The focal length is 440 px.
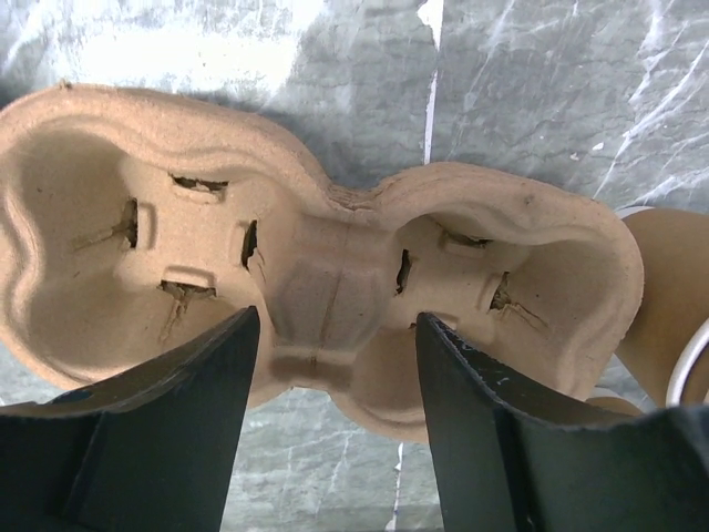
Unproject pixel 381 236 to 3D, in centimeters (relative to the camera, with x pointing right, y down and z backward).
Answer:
(0.9, -1.0, -14.1)

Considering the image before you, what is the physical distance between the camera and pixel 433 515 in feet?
0.944

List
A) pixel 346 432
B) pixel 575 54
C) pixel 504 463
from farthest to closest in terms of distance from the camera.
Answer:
pixel 346 432 → pixel 575 54 → pixel 504 463

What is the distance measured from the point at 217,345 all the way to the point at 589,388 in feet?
0.455

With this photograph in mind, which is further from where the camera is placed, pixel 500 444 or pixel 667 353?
pixel 667 353

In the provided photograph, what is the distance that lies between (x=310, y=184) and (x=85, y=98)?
6.3cm

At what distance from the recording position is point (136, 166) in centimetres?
16.1

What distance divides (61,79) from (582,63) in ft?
0.708

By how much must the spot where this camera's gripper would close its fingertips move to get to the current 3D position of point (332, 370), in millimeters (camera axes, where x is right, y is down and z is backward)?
(-2, 20, -10)

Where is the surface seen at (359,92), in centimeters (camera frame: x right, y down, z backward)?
(0.3, -7.4, -18.2)

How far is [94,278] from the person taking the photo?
6.38 inches

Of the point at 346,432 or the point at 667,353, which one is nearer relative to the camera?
the point at 667,353

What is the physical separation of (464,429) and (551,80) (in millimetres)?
163

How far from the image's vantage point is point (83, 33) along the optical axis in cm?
16.8

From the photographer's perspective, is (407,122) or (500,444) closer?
(500,444)

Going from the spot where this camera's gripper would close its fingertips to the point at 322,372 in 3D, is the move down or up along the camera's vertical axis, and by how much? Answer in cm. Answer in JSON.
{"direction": "down", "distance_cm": 2.0}

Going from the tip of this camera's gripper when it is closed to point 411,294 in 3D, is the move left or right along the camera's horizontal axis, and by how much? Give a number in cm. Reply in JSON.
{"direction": "right", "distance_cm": 3.2}

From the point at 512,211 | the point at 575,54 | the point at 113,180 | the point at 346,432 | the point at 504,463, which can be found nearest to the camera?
the point at 504,463

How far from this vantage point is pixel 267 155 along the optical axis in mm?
123

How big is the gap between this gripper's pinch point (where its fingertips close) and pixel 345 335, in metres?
0.006

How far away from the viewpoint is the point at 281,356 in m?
0.157

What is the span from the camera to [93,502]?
6.1 cm

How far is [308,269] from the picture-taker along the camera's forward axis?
142mm

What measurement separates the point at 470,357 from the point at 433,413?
25 mm

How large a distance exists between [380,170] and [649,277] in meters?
0.115

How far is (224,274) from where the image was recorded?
0.182 m

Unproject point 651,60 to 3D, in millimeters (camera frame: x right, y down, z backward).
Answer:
(128, -89, -183)
